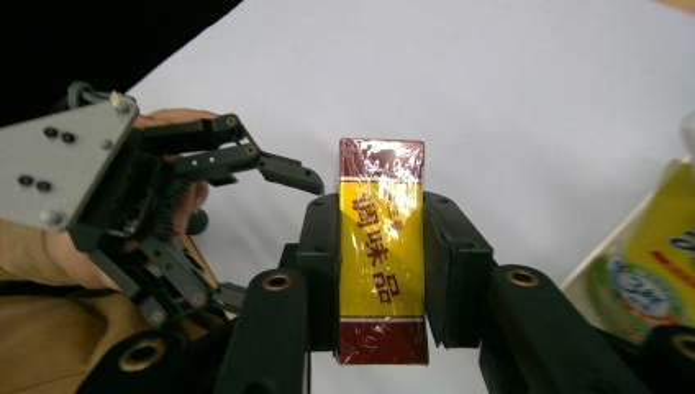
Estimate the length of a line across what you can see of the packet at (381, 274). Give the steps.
True size ≈ 6.0 cm
Endpoints: (381, 140), (381, 363)
Size in pixels = 363 − 140 = 223 px
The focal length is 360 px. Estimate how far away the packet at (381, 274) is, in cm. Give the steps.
Depth = focal length × true size ÷ size in pixels = 360 × 6.0 ÷ 223 = 9.7 cm
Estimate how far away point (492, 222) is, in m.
0.307
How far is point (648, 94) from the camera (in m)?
0.318
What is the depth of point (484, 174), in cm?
32.7
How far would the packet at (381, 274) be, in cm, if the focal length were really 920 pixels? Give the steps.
Depth = focal length × true size ÷ size in pixels = 920 × 6.0 ÷ 223 = 24.8 cm
